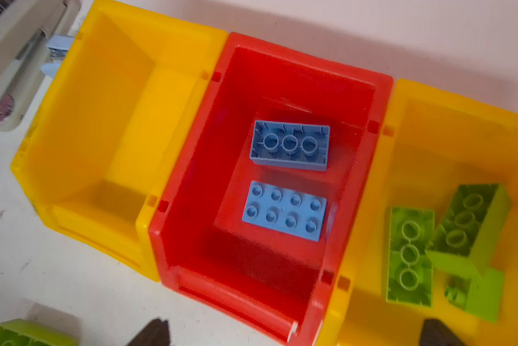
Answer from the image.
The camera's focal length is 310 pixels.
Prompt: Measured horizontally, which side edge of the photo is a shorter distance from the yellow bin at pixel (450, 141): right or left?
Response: right

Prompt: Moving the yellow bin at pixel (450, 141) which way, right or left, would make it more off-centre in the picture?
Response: right

